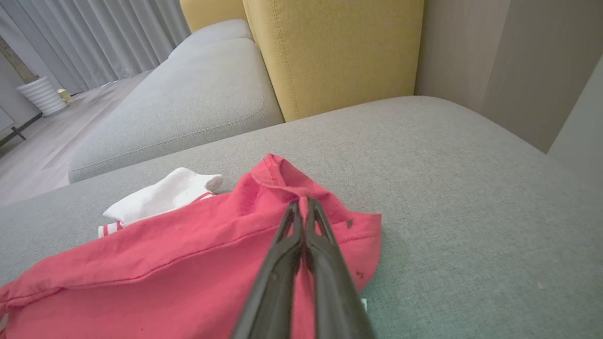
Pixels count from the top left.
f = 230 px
Roughly how far is pixel column 460, row 290 from pixel column 206, row 159 in the actual scene? In inches, please.
13.4 in
Could you estimate how far pixel column 61, row 320 is from the camera? In inches, please.
6.3 in
Depth-wise, pixel column 206, row 159 or pixel column 80, row 31: which comes first?
pixel column 206, row 159
What distance separates pixel column 299, row 34 from the camera? In inches, please.
16.2 in
Judge whether pixel column 109, row 222 lies more than 5 in away from the camera. (yes/no)
yes
I need to know if pixel column 460, row 290 is closer than 3.7 in to the camera. (yes/no)
no
